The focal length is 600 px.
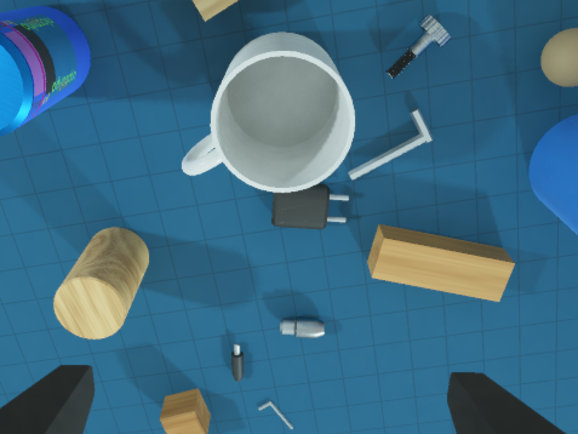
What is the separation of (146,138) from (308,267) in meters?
0.17

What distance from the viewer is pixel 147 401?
571 mm

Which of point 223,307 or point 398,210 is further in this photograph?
point 223,307

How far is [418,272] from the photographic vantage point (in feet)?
1.60

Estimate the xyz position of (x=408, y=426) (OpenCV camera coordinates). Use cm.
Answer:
(11.5, 20.2, 58.6)

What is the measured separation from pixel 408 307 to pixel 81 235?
11.38 inches

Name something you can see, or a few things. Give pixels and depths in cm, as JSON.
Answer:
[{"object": "plug", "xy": [304, 207], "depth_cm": 47.3}, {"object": "can", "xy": [1, 68], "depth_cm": 32.6}, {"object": "ball", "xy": [572, 57], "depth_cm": 41.3}, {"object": "mug", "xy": [278, 116], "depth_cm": 46.0}, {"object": "block", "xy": [439, 263], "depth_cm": 48.6}, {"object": "cylinder", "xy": [102, 284], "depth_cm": 42.0}]

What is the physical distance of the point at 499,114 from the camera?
467mm

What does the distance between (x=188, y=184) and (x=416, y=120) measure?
0.608ft

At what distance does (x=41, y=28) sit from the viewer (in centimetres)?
37.2

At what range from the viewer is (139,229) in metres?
0.50

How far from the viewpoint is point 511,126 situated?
471 mm

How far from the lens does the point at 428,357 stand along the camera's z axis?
1.819ft

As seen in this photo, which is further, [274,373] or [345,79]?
[274,373]

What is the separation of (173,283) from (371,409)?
0.740ft

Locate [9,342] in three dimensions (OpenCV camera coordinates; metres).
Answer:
(-0.257, 0.115, 0.542)

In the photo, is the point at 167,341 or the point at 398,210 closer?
the point at 398,210

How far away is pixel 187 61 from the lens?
446mm
